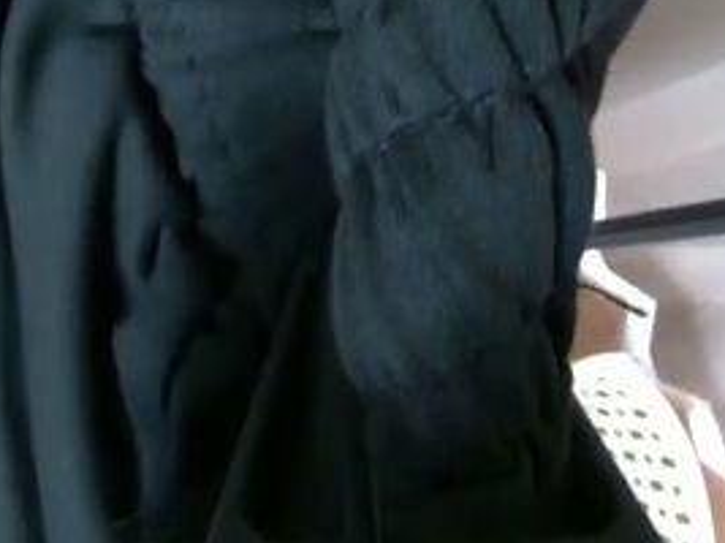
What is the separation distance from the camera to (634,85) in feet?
3.862

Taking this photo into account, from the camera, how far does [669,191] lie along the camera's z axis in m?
1.225

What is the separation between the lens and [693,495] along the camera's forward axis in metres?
1.071

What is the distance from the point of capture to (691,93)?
111.4cm

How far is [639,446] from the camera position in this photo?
1.112 metres
